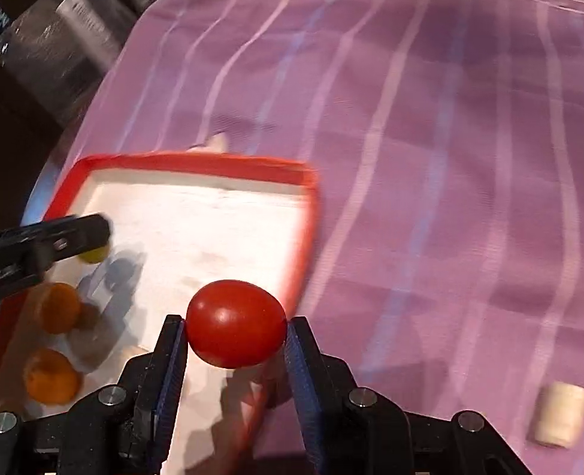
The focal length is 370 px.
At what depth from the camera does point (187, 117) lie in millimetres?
271

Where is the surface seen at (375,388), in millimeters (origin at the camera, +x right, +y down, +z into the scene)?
(40, 69, 158)

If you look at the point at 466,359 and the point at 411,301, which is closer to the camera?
the point at 466,359

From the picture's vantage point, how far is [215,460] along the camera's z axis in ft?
0.51

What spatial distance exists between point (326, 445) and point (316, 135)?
0.20m

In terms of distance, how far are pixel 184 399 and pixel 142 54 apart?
11.70 inches

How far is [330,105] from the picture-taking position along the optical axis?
23.5cm

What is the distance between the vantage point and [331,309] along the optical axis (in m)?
0.18

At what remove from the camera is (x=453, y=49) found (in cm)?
25.4

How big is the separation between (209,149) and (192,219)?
0.197ft

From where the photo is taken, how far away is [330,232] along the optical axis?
0.20 metres

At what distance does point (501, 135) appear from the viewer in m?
0.21

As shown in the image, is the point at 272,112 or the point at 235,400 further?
the point at 272,112

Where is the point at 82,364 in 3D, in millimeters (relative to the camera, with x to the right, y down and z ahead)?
(-131, 83, 198)

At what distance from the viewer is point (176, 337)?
0.10m

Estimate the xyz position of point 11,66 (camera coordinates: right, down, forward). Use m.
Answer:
(-0.467, -0.297, 0.443)

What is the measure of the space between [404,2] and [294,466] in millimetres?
381

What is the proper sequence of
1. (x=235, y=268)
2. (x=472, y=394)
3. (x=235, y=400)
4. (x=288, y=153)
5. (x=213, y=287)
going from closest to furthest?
(x=213, y=287) < (x=472, y=394) < (x=235, y=400) < (x=235, y=268) < (x=288, y=153)

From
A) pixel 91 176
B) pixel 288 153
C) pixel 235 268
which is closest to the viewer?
pixel 235 268

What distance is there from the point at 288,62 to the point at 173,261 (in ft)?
0.56

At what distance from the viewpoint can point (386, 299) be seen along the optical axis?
0.18 metres

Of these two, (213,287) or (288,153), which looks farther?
(288,153)

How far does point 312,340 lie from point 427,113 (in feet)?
0.61
